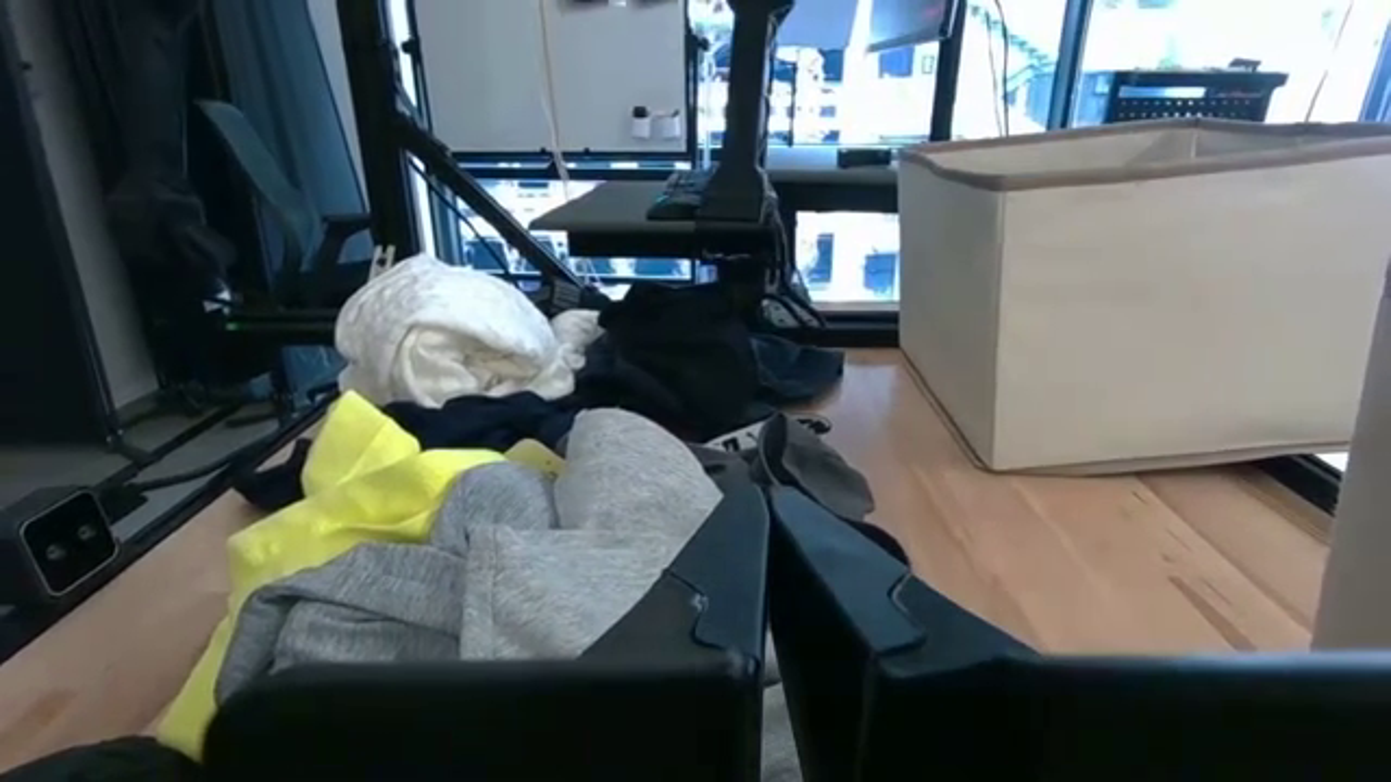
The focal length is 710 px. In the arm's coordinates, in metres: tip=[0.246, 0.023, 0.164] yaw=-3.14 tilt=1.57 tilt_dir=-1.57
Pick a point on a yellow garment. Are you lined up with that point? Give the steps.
Yellow garment: at (374, 481)
Where the gripper would land if lowered vertically: below the image
Error right in the image ~ -0.137 m
Error up in the image ~ 0.135 m
Image right, in the arm's axes = (cos(yaw), sin(yaw)) = (cos(-3.14), sin(-3.14)) = (-1.000, -0.002)
Image up, in the arm's axes = (-sin(yaw), cos(yaw)) = (0.002, -1.000)
Move = error right * image right + error up * image up = -0.137 * (-1.000, -0.002) + 0.135 * (0.002, -1.000) = (0.137, -0.135) m
Goal = tip + move = (0.246, 0.023) + (0.137, -0.135) = (0.383, -0.112) m
Distance to move = sqrt(0.137**2 + (-0.135)**2) = 0.192 m
Lined up (within 0.02 m)? 0.192 >= 0.02, so no
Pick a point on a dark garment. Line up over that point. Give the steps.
Dark garment: at (481, 422)
Where the gripper would land if lowered vertically: below the image
Error right in the image ~ -0.154 m
Error up in the image ~ 0.297 m
Image right, in the arm's axes = (cos(yaw), sin(yaw)) = (cos(-3.14), sin(-3.14)) = (-1.000, -0.002)
Image up, in the arm's axes = (-sin(yaw), cos(yaw)) = (0.002, -1.000)
Move = error right * image right + error up * image up = -0.154 * (-1.000, -0.002) + 0.297 * (0.002, -1.000) = (0.155, -0.297) m
Goal = tip + move = (0.246, 0.023) + (0.155, -0.297) = (0.401, -0.274) m
Distance to move = sqrt(0.155**2 + (-0.297)**2) = 0.335 m
Lined up to begin with (within 0.02 m)? 0.335 >= 0.02, so no
